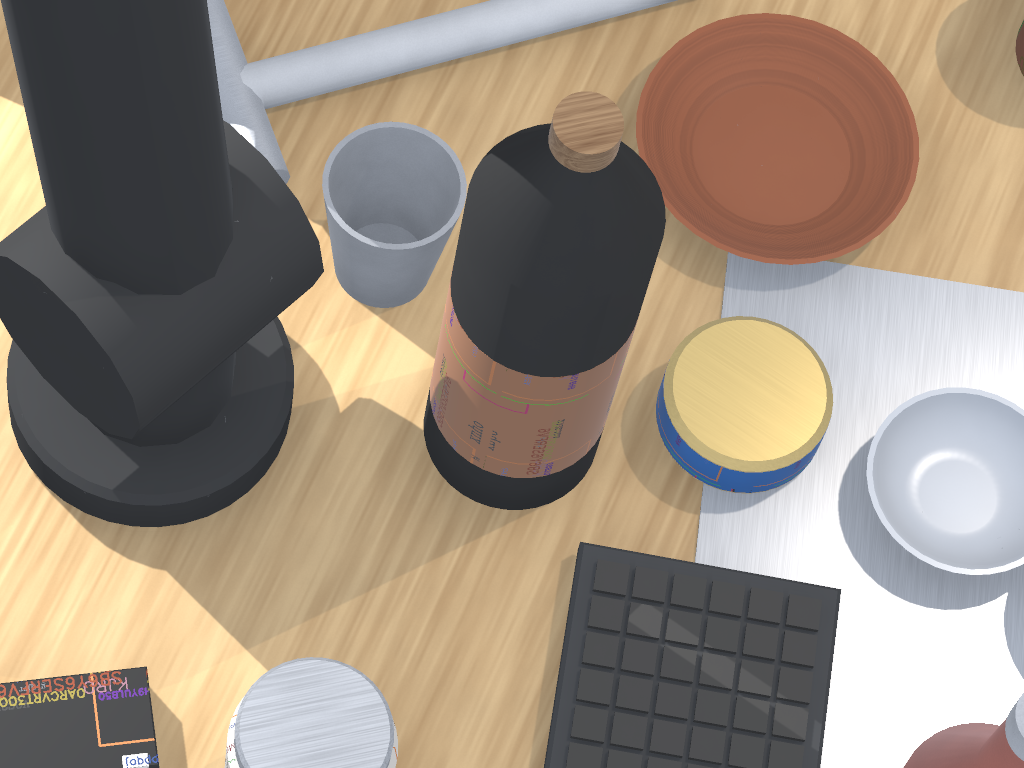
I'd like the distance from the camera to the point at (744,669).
about 5 feet
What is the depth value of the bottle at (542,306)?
about 5 feet
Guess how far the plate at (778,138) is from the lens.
about 6 feet
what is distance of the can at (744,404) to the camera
about 5 feet
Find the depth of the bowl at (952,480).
about 6 feet
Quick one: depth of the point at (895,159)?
about 6 feet
